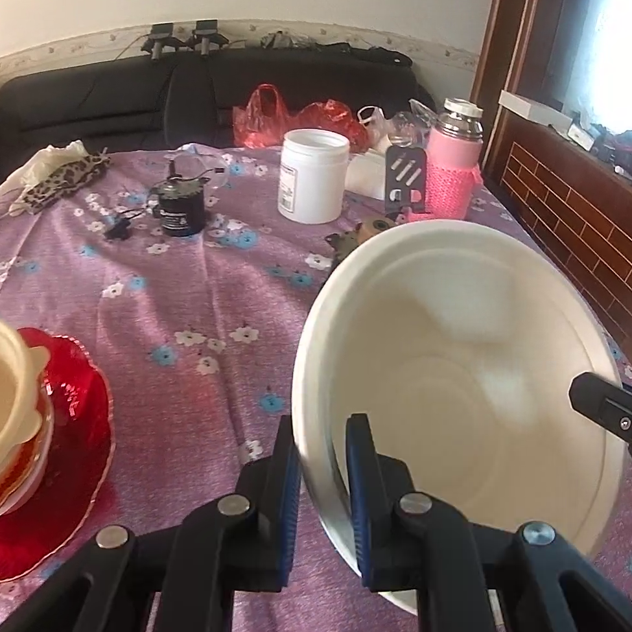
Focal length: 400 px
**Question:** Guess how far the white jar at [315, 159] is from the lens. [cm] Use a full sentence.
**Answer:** The depth of the white jar at [315, 159] is 44.1 cm.

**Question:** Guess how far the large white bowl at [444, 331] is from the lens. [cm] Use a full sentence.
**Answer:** The depth of the large white bowl at [444, 331] is 17.4 cm.

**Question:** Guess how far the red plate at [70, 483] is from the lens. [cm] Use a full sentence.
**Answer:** The depth of the red plate at [70, 483] is 21.3 cm.

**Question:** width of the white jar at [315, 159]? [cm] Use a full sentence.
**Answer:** The span of the white jar at [315, 159] from edge to edge is 8.0 cm.

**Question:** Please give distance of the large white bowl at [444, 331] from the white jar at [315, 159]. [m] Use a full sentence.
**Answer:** As the crow flies, the large white bowl at [444, 331] to the white jar at [315, 159] is 0.338 m.

